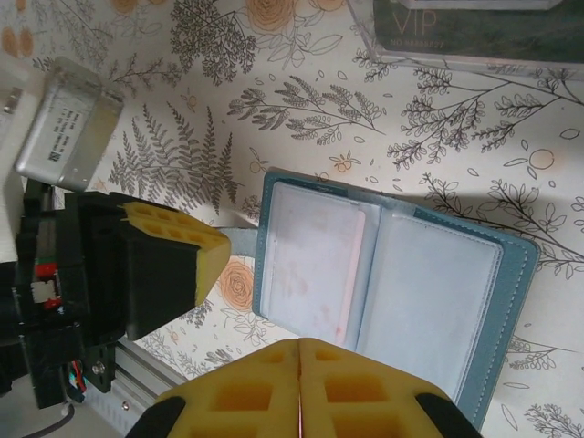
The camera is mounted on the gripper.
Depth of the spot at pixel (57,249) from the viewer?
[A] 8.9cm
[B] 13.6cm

[B]

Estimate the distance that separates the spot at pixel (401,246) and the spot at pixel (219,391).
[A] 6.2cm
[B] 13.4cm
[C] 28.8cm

[B]

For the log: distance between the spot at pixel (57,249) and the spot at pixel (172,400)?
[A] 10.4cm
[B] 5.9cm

[A]

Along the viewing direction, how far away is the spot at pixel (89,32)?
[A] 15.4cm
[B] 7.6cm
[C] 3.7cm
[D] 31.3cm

[D]

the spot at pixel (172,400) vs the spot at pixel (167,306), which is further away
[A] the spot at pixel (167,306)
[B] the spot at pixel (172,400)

[A]

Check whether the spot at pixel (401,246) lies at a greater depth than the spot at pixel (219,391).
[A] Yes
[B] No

[A]

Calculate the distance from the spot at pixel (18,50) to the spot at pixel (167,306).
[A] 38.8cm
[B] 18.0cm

[A]

